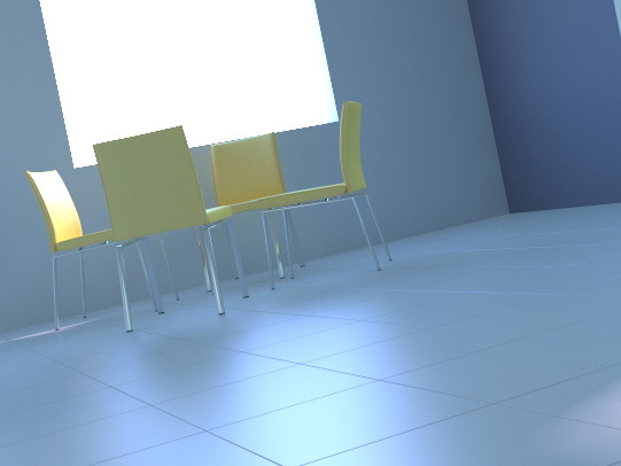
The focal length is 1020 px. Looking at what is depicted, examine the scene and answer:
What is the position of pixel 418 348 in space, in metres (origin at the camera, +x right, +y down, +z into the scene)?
(0.23, 0.25, 2.21)

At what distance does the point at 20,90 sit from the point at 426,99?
2.27 m

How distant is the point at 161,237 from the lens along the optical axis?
4.66 m

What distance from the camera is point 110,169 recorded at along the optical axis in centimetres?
370

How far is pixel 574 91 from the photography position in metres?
5.27

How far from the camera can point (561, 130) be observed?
5424 mm

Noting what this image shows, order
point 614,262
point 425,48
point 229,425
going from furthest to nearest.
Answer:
1. point 425,48
2. point 614,262
3. point 229,425

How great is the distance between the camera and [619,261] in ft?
9.70

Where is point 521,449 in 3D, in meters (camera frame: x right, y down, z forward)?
(0.27, 0.28, 1.33)

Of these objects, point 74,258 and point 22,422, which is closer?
point 22,422

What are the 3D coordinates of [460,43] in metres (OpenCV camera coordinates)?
(0.88, -1.11, 5.93)

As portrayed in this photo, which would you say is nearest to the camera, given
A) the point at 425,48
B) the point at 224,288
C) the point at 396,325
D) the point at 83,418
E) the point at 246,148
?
the point at 83,418

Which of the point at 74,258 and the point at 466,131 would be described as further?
the point at 466,131

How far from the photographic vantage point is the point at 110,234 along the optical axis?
14.1 ft

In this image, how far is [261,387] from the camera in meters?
2.12

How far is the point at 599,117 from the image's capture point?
202 inches

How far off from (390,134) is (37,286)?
2109 mm

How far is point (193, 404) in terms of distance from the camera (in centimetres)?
208

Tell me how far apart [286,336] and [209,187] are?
102 inches

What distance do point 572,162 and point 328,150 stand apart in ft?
4.25

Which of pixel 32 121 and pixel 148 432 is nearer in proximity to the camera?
pixel 148 432

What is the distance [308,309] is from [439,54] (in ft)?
9.69

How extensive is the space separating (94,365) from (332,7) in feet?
10.4
